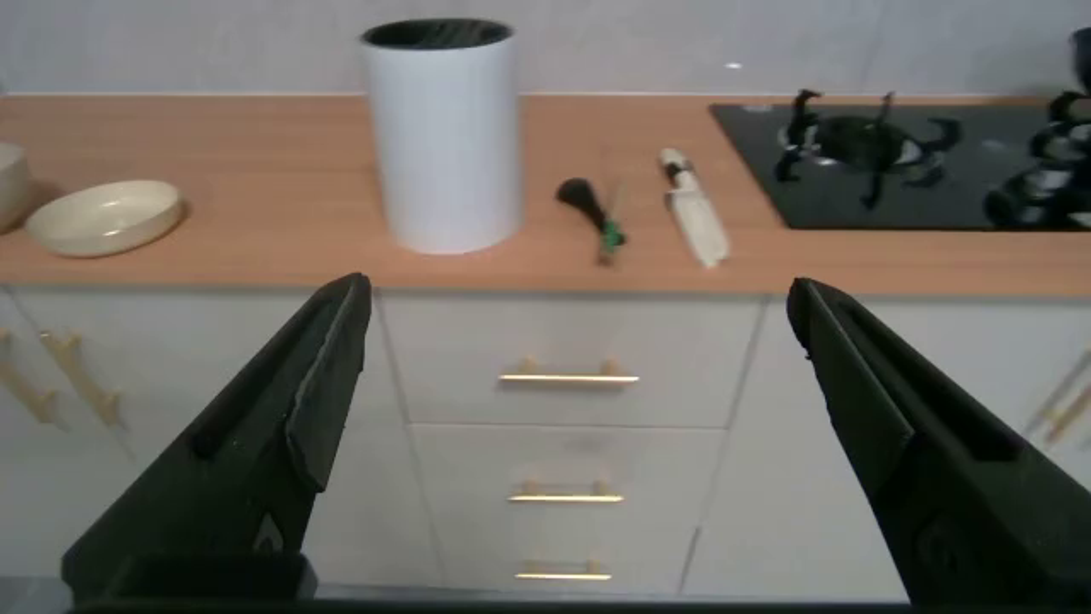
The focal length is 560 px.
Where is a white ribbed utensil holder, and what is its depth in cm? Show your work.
Pixel: (444, 130)
Endpoints: (375, 141), (519, 130)
Size in the image = sqrt((519 - 375)^2 + (141 - 130)^2) = 144 px
Real size: about 13.2 cm
Depth = focal length * real size / size in the image = 560 * 13.2 / 144 = 51.3 cm
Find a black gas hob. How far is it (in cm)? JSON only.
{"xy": [904, 154], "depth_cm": 71.8}
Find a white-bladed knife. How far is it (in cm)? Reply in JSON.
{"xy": [692, 207], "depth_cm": 60.2}
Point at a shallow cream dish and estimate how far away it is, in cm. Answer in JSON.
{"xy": [103, 215], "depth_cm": 61.3}
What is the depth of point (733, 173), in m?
0.698
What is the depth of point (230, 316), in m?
0.578
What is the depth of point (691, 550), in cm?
84.2
